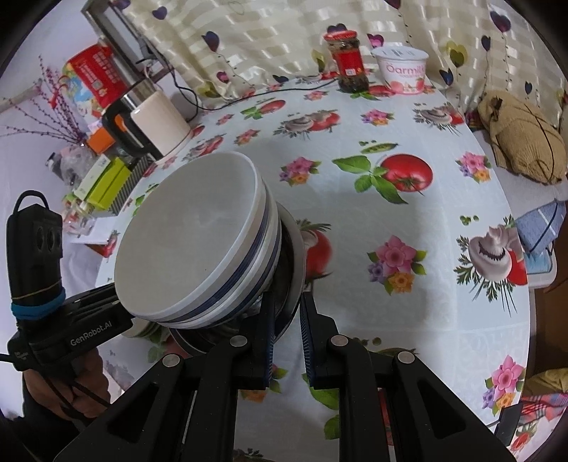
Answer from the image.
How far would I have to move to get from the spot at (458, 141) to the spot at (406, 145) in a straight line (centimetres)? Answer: 9.0cm
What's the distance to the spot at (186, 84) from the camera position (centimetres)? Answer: 46.3cm
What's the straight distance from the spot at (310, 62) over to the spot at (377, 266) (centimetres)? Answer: 53.6cm
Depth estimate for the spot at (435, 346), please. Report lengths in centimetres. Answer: 13.4cm
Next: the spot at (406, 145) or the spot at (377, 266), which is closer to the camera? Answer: the spot at (377, 266)
